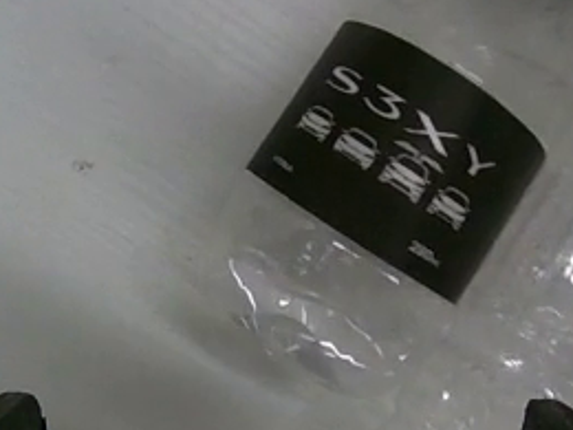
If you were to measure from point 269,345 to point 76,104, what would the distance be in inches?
3.48

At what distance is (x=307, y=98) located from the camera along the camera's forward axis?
0.203 meters

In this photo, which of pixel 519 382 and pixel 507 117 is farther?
pixel 519 382

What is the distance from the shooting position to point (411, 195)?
0.191 meters

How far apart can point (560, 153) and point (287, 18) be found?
8.7 cm

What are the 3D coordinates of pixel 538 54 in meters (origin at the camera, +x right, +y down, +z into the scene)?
(0.063, -0.040, 0.221)

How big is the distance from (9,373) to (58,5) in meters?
0.103

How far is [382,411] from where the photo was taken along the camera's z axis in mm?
254

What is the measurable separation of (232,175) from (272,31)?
4.0cm

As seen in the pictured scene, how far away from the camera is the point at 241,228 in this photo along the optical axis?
8.02 inches

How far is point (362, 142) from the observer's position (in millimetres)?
192

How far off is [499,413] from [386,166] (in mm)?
93

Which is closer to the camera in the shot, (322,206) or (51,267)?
(322,206)

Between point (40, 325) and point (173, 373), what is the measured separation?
40mm

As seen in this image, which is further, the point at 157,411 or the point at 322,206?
the point at 157,411

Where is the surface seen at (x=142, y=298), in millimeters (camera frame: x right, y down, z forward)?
(-41, 24, 247)

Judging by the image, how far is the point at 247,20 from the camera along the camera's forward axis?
0.244m

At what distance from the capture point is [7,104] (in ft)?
0.790

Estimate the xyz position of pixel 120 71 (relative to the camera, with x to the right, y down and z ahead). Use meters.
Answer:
(-0.045, -0.038, 0.242)

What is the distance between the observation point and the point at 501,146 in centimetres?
19.5

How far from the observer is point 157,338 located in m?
0.248
